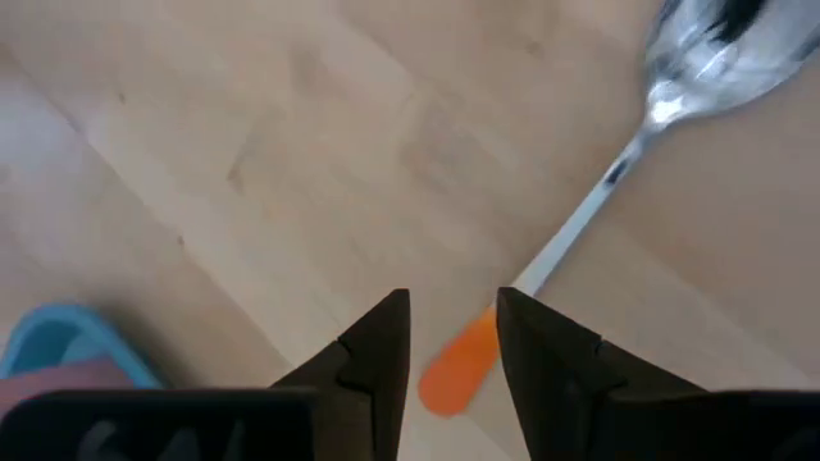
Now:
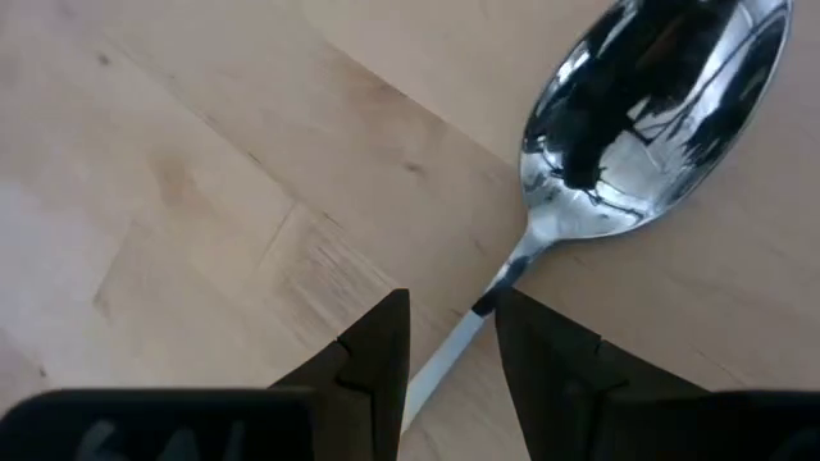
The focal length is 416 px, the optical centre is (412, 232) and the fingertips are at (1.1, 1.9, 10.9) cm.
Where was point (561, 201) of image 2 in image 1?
[688, 77]
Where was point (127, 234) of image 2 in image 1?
[261, 118]
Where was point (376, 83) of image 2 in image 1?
out of view
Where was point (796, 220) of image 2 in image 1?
out of view
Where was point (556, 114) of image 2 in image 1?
out of view
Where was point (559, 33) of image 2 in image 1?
out of view
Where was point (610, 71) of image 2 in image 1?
out of view
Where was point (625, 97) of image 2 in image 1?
out of view
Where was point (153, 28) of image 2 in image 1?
out of view
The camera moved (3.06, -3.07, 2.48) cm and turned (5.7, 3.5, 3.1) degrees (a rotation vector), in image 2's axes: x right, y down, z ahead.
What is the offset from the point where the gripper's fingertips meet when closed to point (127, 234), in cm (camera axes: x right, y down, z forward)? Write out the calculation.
Same point in image 1: (261, 118)
Lens distortion: small
Without the rotation = (261, 118) rotated by (-5.7, -3.5, -3.1) degrees = (230, 168)
Disparity in x = 230 - 127 = 103 px
Pixels from centre = 230 - 412 = -182 px
Depth = (focal length * move right - pixels from centre * move ahead) / disparity = (416 * 3.06 - (-182) * 2.48) / 103 = (1272.96 - (-451.36)) / 103 = 1724.32 / 103 = 16.7 cm
Right of the camera ≈ -11.6 cm
Down from the camera ≈ 0.1 cm
From the fingertips = (right, down, depth) - fingertips = (-11.6, 0.1, 16.7) - (1.1, 1.9, 10.9) = (-12.7, -1.8, 5.8) cm
If I closed now, would that point be between the fingertips? no
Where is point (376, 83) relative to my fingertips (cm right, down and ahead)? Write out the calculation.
Same point in image 1: out of view, so can't triangulate
Depth by eye ≈ 12.7 cm
Right of the camera = (x - centre x) * depth / focal length = (376 - 412) * 12.7 / 416 = -1.1 cm
Down from the camera = (y - centre y) * depth / focal length = (83 - 232) * 12.7 / 416 = -4.5 cm
From the fingertips = (right, down, depth) - fingertips = (-1.1, -4.5, 12.7) - (1.1, 1.9, 10.9) = (-2.2, -6.4, 1.8) cm
If I closed now, would that point be between the fingertips? no
